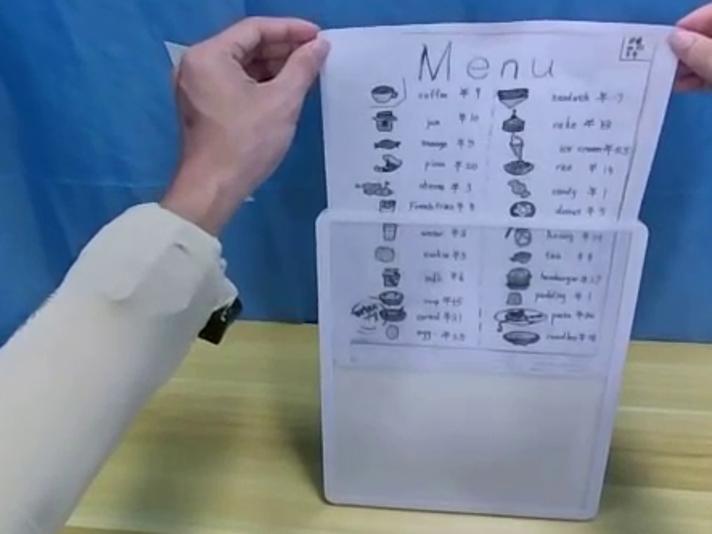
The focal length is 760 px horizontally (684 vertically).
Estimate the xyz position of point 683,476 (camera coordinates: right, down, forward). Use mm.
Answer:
(291, 205, 696)

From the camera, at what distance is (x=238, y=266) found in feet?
2.486

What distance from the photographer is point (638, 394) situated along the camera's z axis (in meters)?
0.779

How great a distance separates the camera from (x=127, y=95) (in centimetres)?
63.3

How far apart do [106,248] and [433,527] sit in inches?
16.98

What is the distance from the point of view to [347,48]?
0.435m

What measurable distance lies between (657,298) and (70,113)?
1.954ft

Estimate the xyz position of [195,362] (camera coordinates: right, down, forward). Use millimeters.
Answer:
(-167, 109, 801)

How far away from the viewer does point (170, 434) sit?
28.99 inches

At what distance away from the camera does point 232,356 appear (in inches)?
31.77

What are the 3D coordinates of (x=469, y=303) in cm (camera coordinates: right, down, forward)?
(8.3, 2.9, 56.1)

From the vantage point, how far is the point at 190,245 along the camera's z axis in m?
0.355

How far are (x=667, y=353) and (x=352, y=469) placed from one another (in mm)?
381

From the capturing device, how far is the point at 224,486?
68.8 centimetres

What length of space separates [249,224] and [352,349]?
0.634 feet

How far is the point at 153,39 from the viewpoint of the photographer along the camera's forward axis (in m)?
0.589
